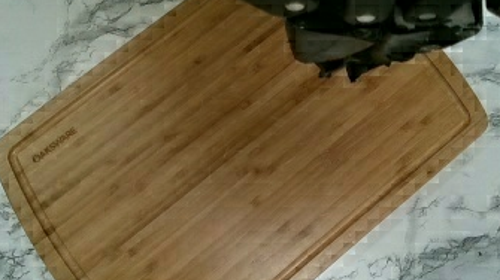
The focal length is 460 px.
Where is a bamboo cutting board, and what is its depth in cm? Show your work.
Position in the image: (236, 182)
Edge pixels: (145, 30), (327, 267)
Apparent size = √((327 − 145)² + (267 − 30)²) = 299 px
True size ≈ 29.7 cm
Depth = focal length × true size / apparent size = 460 × 29.7 / 299 = 45.7 cm
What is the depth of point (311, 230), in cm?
42.6
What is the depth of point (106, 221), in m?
0.433
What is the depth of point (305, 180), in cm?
43.4
